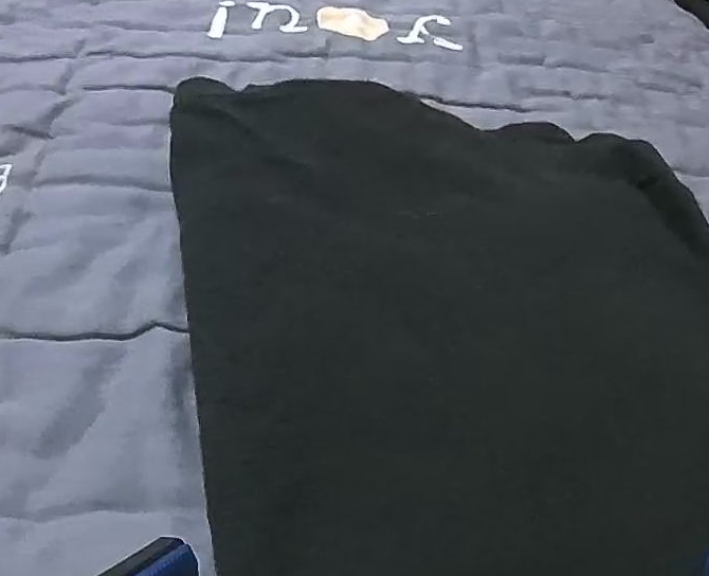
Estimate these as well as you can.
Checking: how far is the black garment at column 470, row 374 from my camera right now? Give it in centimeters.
Close to 26.6 centimeters.
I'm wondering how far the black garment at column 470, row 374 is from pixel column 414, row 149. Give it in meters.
It comes to 0.147 meters.
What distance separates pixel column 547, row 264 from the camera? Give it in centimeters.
32.1 centimeters from the camera.
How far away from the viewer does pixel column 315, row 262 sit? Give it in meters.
I'd estimate 0.306 meters.
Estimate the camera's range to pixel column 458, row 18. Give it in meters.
It's about 0.664 meters away.
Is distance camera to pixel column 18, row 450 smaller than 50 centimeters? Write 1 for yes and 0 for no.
1
